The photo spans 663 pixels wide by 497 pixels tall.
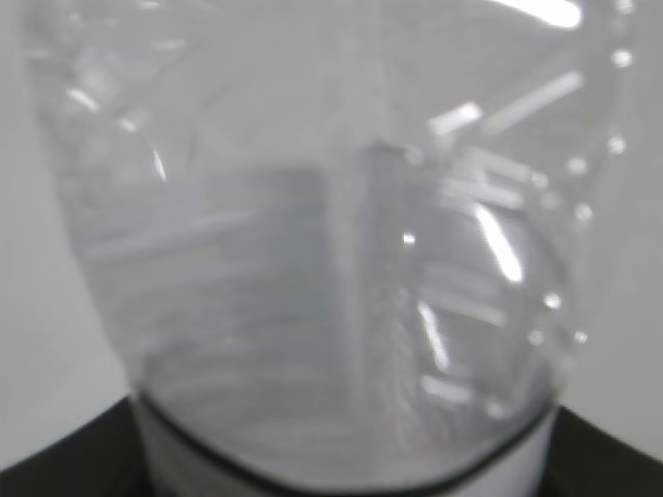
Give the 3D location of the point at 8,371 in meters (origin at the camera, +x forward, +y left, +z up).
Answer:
(0.275, 0.175, -0.076)

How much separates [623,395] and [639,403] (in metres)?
0.01

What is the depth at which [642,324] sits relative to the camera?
0.973 ft

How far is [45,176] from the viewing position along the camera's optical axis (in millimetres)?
301

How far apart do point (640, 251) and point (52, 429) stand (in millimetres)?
366

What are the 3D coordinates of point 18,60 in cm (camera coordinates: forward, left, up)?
(28.9, 17.9, 9.6)

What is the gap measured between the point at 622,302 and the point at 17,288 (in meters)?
0.34

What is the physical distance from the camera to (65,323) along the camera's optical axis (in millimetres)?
303

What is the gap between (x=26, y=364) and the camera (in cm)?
28.7

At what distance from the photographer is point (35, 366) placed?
29.4cm

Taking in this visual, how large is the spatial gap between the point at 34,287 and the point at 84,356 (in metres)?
0.06

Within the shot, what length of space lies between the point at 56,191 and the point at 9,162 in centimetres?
2.8

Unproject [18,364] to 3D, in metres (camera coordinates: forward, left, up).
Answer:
(0.281, 0.173, -0.074)

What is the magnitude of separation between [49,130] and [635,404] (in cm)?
37.4

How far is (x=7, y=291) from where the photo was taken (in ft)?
0.90

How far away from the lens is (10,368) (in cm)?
27.7

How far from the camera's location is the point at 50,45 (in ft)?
1.01

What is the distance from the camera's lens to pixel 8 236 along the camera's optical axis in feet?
0.90
